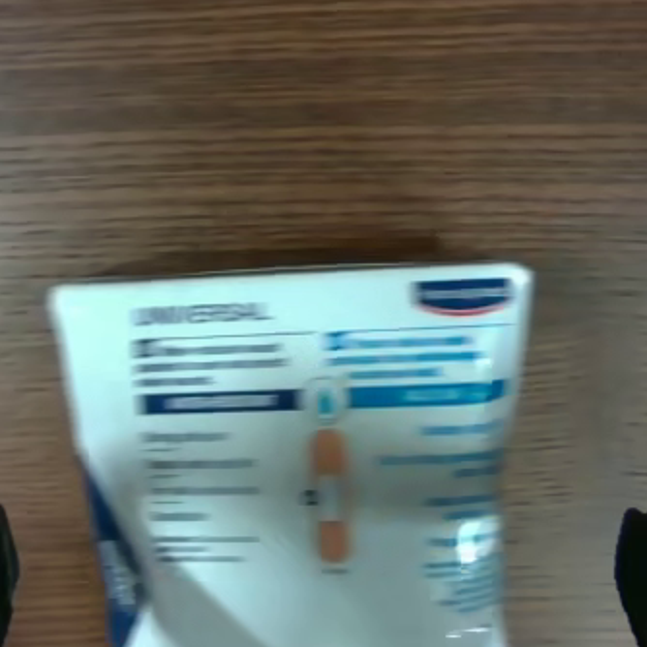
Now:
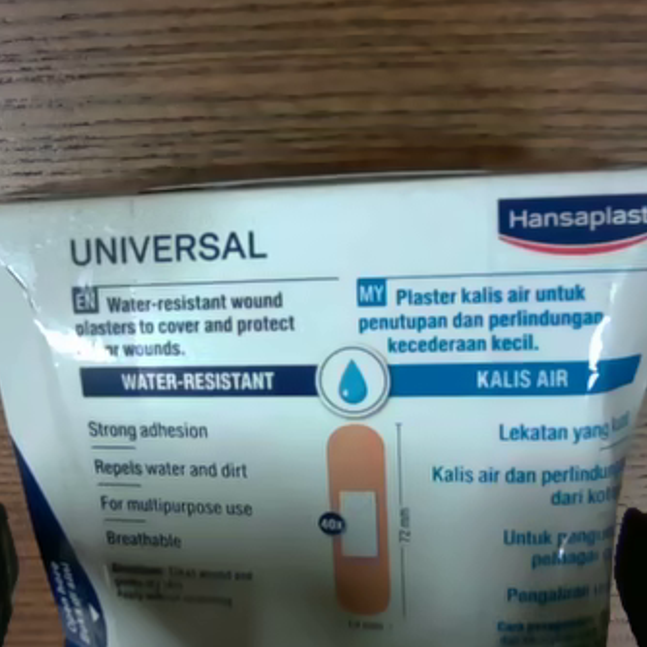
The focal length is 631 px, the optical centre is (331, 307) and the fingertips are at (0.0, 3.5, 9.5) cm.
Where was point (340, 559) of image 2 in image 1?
[318, 523]
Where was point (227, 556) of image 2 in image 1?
[240, 526]
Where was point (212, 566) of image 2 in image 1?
[229, 533]
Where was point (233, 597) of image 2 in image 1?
[244, 556]
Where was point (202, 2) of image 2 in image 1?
[208, 136]
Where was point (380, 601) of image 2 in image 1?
[346, 552]
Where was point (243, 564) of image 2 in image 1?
[251, 530]
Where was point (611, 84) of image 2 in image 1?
[498, 195]
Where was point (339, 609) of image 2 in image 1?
[318, 560]
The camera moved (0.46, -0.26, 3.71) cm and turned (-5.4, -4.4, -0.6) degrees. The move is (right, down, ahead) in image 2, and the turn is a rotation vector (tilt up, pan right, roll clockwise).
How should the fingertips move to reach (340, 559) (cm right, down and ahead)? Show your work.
In image 1: (318, 523)
Lens distortion: small
Without the rotation = (318, 523) rotated by (5.4, 4.4, 0.6) degrees = (364, 459)
Shift in y = 459 - 559 = -100 px
Pixels from centre = 459 - 307 = 152 px
Depth = (focal length * move down - pixels from centre * move ahead) / shift = (631 * (-0.26) - 152 * 3.71) / (-100) = (-164.06 - 563.92) / (-100) = -727.98 / (-100) = 7.3 cm
Right of the camera = (x - centre x) * depth / focal length = (340 - 331) * 7.3 / 631 = 0.1 cm
Down from the camera = (y - centre y) * depth / focal length = (559 - 307) * 7.3 / 631 = 2.9 cm
Offset = (right, down, depth) - fingertips = (0.1, 2.9, 7.3) - (0.0, 3.5, 9.5) = (0.1, -0.6, -2.2) cm
Would the fingertips close on that exact spot? maybe
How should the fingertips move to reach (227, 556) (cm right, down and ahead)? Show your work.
In image 1: (240, 526)
Lens distortion: small
Without the rotation = (240, 526) rotated by (5.4, 4.4, 0.6) degrees = (289, 459)
Shift in y = 459 - 556 = -97 px
Pixels from centre = 459 - 307 = 152 px
Depth = (focal length * move down - pixels from centre * move ahead) / shift = (631 * (-0.26) - 152 * 3.71) / (-97) = (-164.06 - 563.92) / (-97) = -727.98 / (-97) = 7.5 cm
Right of the camera = (x - centre x) * depth / focal length = (227 - 331) * 7.5 / 631 = -1.2 cm
Down from the camera = (y - centre y) * depth / focal length = (556 - 307) * 7.5 / 631 = 3.0 cm
Offset = (right, down, depth) - fingertips = (-1.2, 3.0, 7.5) - (0.0, 3.5, 9.5) = (-1.2, -0.5, -2.0) cm
Would the fingertips close on that exact spot? maybe
